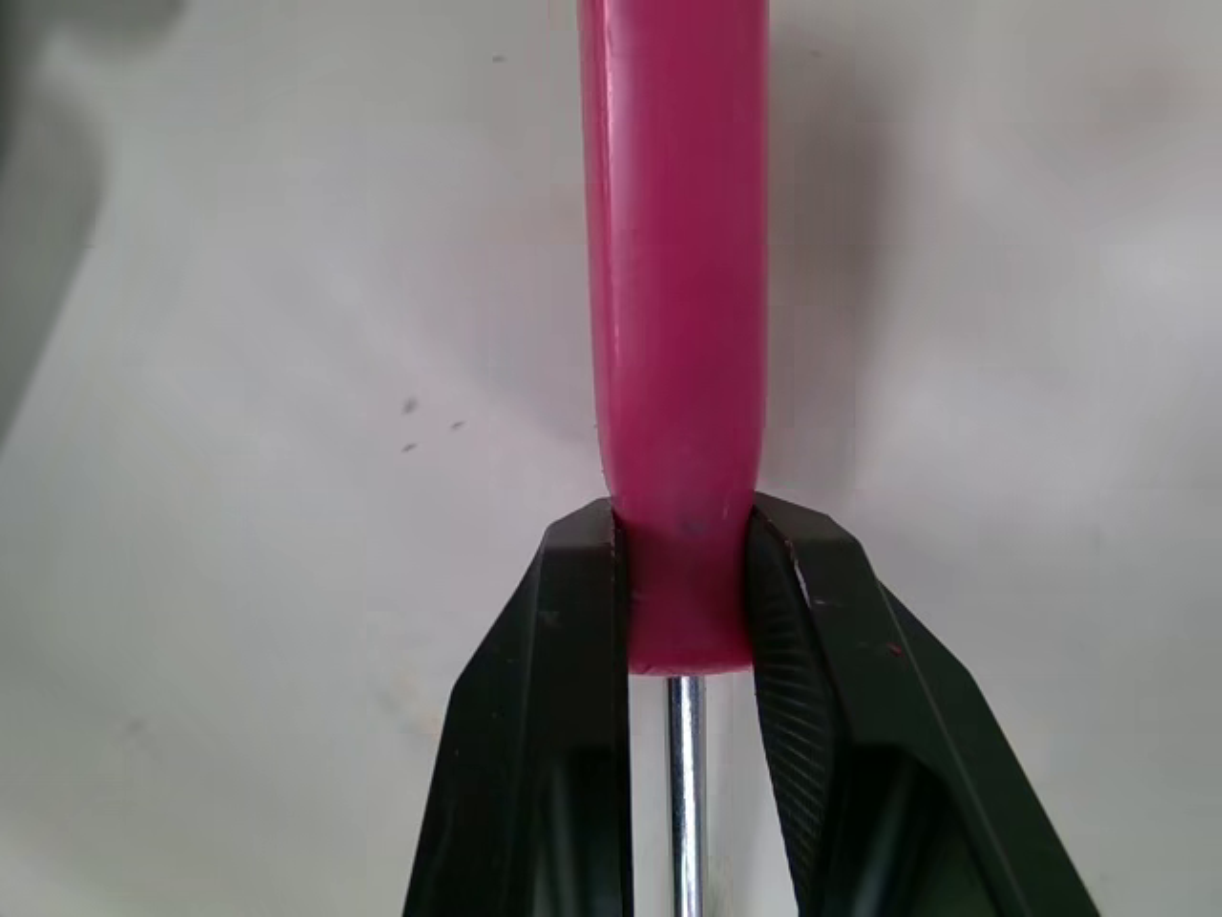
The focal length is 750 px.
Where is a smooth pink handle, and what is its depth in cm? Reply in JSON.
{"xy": [673, 67], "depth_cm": 7.4}
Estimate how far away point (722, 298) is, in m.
0.08
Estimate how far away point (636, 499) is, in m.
0.09
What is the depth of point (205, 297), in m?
0.12
